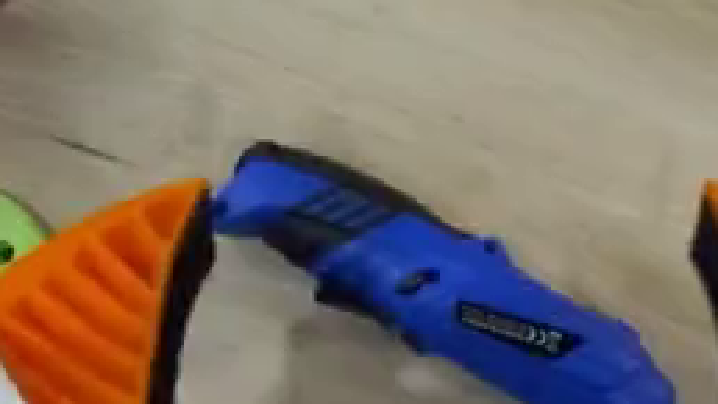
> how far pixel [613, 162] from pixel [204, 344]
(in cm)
About 19 centimeters.
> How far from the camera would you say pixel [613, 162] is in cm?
About 45 centimeters.
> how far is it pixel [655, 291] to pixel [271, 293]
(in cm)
About 17 centimeters.
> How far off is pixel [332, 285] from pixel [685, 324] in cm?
About 16 centimeters.
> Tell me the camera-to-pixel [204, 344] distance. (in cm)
About 44 centimeters.
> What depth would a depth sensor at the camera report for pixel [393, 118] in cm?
About 45 centimeters.
